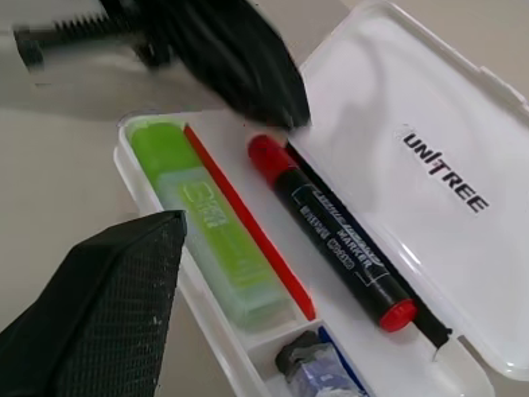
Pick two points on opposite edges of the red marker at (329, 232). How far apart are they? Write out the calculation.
Physical size: about 1.8 cm
Edge pixels: (314, 244), (346, 220)
Size in the image = sqrt((346 - 314)^2 + (244 - 220)^2) = 40 px
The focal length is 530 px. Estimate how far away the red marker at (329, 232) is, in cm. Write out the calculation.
Distance = focal length * physical size / size in the image = 530 * 1.8 / 40 = 23.9 cm
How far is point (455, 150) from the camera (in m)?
0.26
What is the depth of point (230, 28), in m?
0.20
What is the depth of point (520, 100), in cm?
24.6
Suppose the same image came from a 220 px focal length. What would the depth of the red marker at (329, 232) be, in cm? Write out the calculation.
Distance = focal length * physical size / size in the image = 220 * 1.8 / 40 = 9.9 cm
